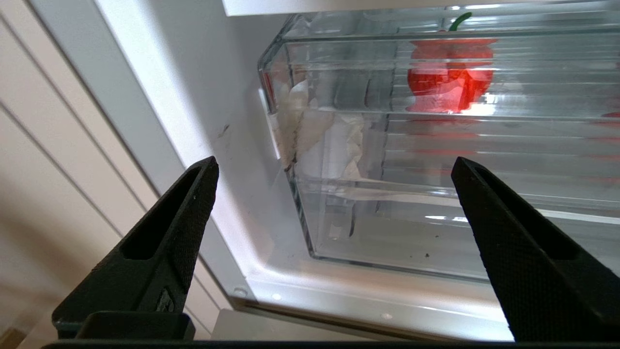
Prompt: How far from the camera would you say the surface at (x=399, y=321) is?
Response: 23.9 centimeters.

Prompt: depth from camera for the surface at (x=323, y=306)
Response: Close to 24.7 centimeters.

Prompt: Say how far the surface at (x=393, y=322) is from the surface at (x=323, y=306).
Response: The distance is about 5.5 centimeters.

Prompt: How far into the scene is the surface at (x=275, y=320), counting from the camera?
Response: About 24.9 centimeters from the camera.

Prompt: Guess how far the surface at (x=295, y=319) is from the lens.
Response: Roughly 24.8 centimeters from the viewpoint.

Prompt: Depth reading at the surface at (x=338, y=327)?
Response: It's roughly 24.0 centimeters from the lens.

